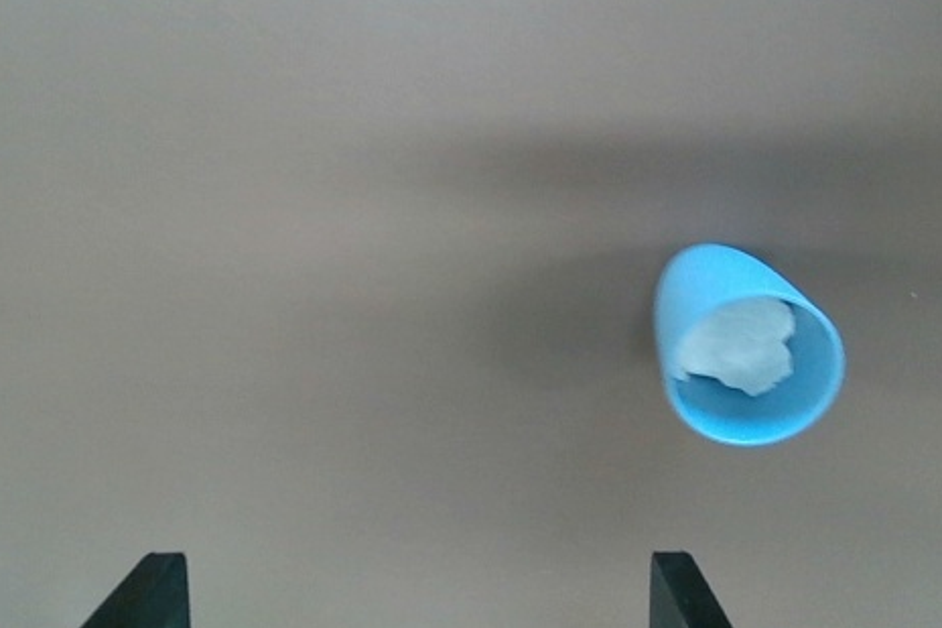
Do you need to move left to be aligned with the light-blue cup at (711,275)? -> No
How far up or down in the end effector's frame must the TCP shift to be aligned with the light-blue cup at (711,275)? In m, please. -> Up: 0.041m
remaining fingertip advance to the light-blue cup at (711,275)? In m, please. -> About 0.229m
